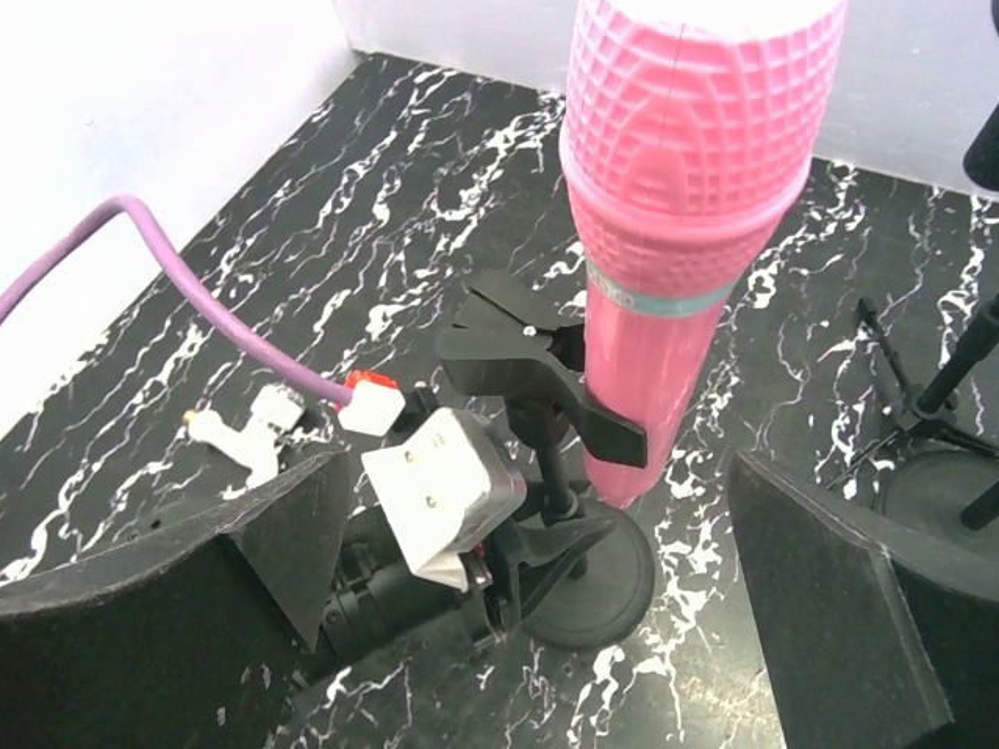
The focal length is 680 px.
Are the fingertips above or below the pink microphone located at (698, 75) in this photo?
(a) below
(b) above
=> (a) below
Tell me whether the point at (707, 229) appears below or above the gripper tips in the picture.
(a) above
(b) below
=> (a) above
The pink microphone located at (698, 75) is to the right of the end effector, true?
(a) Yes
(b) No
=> (a) Yes
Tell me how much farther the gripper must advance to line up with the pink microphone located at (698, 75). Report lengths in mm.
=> 14 mm
